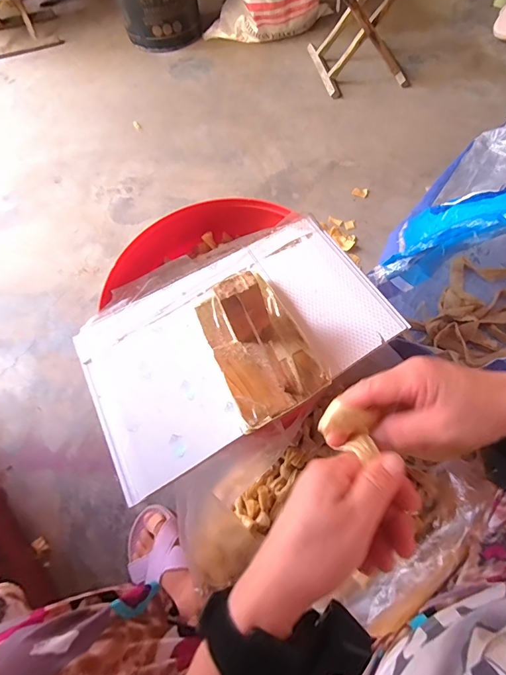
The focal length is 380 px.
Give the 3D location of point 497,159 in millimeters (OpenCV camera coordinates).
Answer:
(621, -453, 857)

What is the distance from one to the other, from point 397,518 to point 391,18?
169.5cm

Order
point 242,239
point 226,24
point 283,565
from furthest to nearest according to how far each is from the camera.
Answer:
point 226,24 > point 242,239 > point 283,565

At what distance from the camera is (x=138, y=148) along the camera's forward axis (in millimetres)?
1087

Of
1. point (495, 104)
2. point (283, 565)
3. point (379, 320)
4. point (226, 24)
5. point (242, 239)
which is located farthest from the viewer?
point (226, 24)

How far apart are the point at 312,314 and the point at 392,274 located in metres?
0.225

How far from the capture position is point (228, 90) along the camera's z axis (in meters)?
1.136

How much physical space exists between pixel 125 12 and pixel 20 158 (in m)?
0.642

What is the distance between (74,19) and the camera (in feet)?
4.624

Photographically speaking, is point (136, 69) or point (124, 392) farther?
point (136, 69)

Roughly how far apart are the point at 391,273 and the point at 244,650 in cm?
47.8

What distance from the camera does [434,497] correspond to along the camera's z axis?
1.737 feet

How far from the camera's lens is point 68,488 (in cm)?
72.6

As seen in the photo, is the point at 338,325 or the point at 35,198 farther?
the point at 35,198

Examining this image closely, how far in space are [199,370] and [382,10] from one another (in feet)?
3.749

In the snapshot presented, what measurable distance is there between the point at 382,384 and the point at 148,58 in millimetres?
1507

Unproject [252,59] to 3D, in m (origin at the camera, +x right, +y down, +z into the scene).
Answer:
(-0.002, -0.956, 1.177)

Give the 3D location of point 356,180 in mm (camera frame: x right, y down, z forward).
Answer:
(277, -419, 935)

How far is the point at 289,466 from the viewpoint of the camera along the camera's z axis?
580 mm

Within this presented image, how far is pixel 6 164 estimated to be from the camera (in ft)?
3.603

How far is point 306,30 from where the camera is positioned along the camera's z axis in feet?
3.986

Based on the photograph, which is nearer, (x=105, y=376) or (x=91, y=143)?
(x=105, y=376)

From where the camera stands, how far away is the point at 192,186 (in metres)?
0.984
